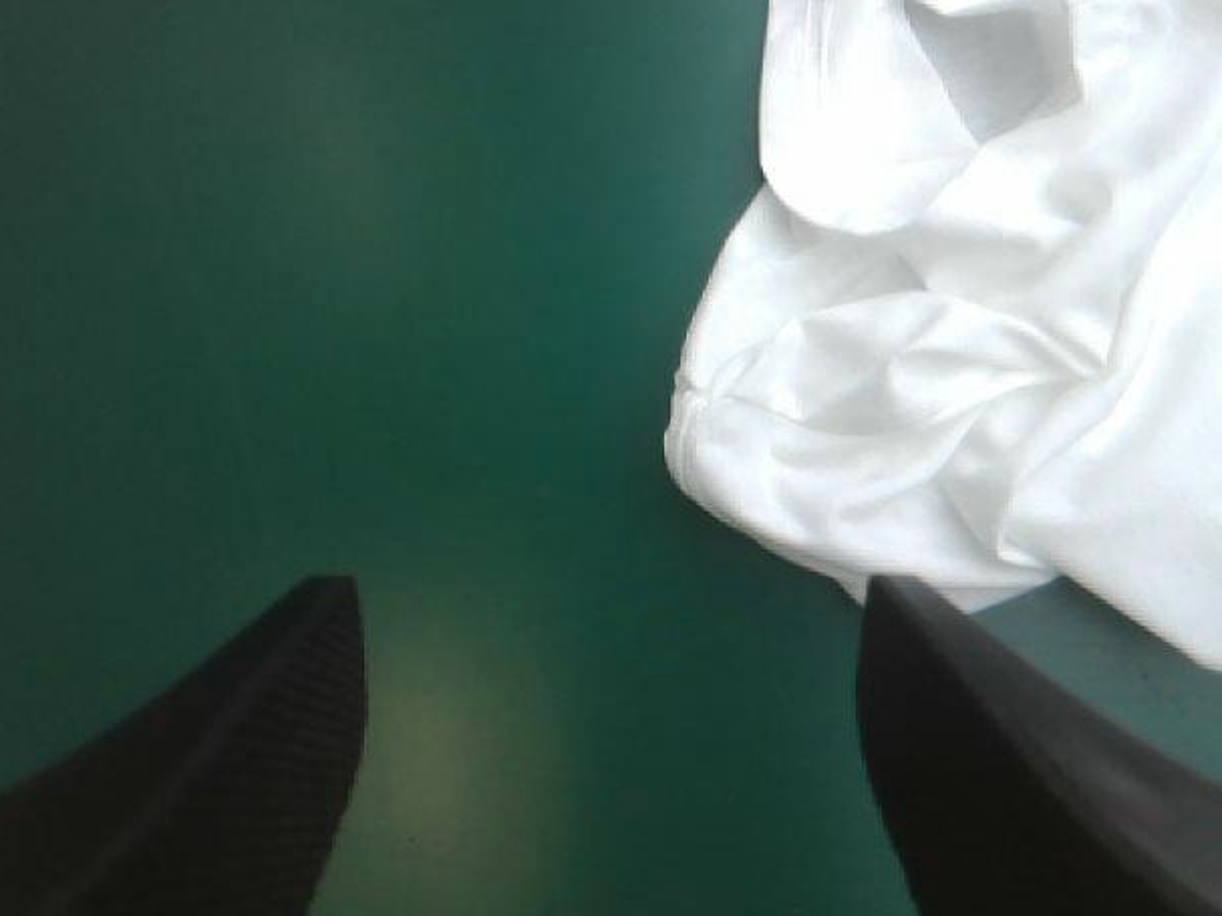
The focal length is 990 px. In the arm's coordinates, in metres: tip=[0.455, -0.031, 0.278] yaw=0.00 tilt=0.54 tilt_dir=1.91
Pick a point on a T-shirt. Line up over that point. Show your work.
T-shirt: at (939, 373)
Spot straight below the gripper: (737, 570)
Gap right in the image ≈ 0.063 m
Gap up in the image ≈ 0.058 m
Image right, in the arm's axes = (cos(yaw), sin(yaw)) = (cos(0.00), sin(0.00)) = (1.000, 0.000)
Image up, in the arm's axes = (-sin(yaw), cos(yaw)) = (0.000, 1.000)
Move = gap right × image right + gap up × image up = 0.063 × (1.000, 0.000) + 0.058 × (0.000, 1.000) = (0.063, 0.058) m
New position = tip + move = (0.455, -0.031) + (0.063, 0.058) = (0.518, 0.027) m
Length of the move = √(0.063² + 0.058²) = 0.086 m
Lined up before the move (within 0.02 m)? 0.086 ≥ 0.02, so no
